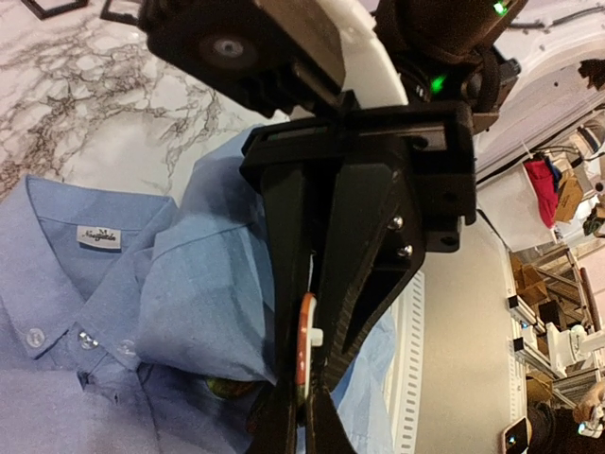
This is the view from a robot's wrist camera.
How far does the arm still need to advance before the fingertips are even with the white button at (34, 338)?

2.9 cm

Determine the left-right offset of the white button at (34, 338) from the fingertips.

14.9 cm to the left

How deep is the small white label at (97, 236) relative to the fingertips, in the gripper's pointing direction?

11.5 cm

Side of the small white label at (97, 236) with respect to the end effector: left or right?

left

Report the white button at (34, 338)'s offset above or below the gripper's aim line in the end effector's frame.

2.7 cm down

